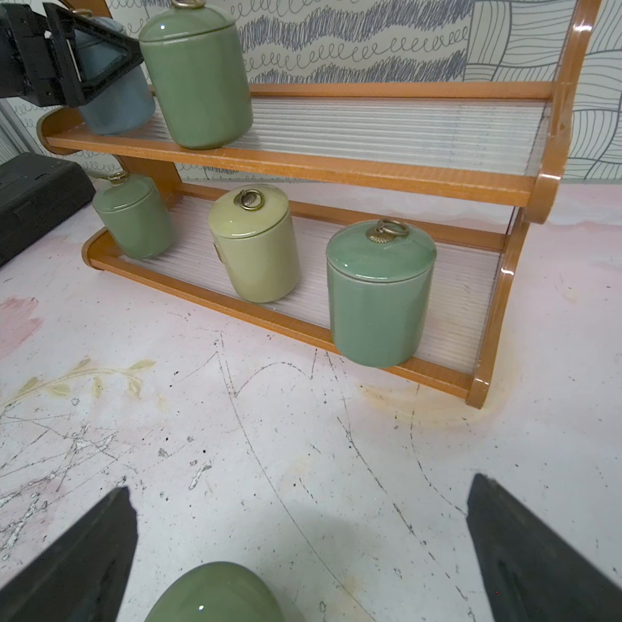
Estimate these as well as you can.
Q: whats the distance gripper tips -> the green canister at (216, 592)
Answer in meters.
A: 0.109
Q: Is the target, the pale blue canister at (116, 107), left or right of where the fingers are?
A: left
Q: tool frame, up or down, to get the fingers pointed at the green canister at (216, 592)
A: down
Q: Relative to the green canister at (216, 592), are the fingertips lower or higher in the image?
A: higher
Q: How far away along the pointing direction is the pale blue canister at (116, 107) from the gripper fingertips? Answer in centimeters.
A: 33.1
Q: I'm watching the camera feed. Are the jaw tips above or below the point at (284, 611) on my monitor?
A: above
